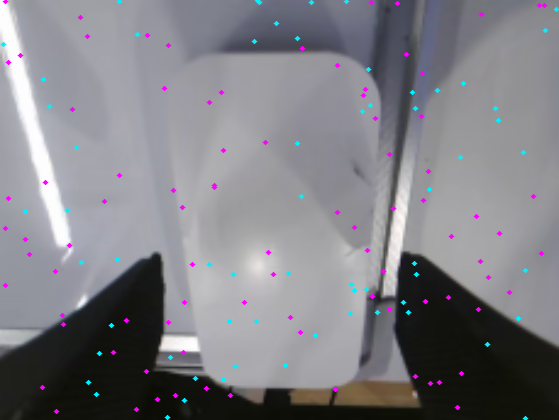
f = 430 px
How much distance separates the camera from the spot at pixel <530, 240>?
7.2 inches

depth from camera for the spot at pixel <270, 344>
6.3 inches

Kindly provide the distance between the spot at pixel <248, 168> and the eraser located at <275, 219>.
0.7 inches

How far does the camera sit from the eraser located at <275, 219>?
5.3 inches

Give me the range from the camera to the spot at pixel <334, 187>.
5.1 inches

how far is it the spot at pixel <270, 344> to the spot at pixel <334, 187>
2.7 inches

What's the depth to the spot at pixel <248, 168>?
5.0 inches

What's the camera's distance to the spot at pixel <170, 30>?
5.4 inches

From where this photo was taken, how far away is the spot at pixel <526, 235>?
7.1 inches

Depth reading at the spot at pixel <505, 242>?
7.2 inches

